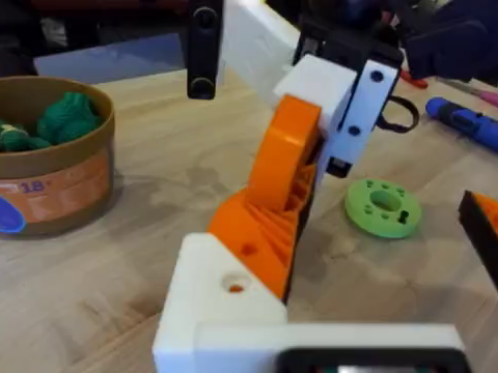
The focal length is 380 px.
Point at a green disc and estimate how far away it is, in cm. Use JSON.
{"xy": [384, 210], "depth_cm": 42.5}
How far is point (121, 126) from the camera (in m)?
0.505
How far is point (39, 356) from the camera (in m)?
0.263
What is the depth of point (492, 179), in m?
0.563
